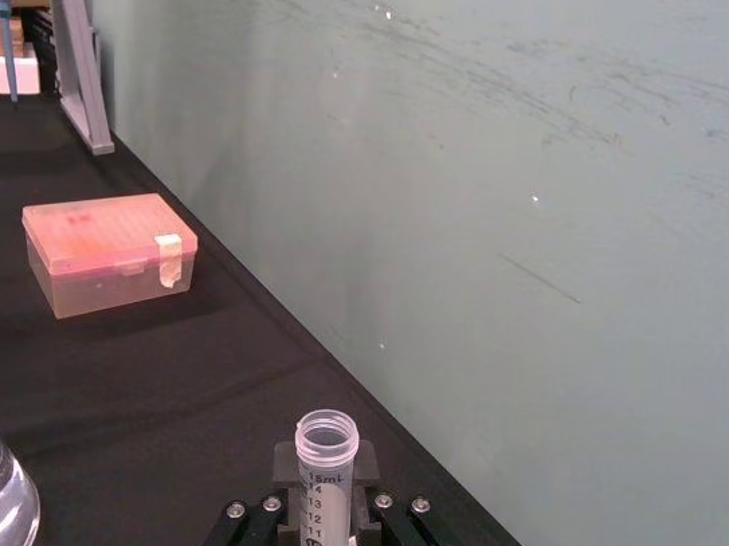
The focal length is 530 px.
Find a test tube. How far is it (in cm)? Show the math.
Position in the image: (326, 433)
Edge pixels: (302, 486), (351, 486)
Apparent span = 351 - 302 = 49 px
True span ~ 1.3 cm
Depth = focal length * true span / apparent span = 530 * 1.3 / 49 = 14.1 cm
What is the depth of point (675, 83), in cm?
49.9
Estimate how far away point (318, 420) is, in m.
0.150
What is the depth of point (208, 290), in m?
0.470
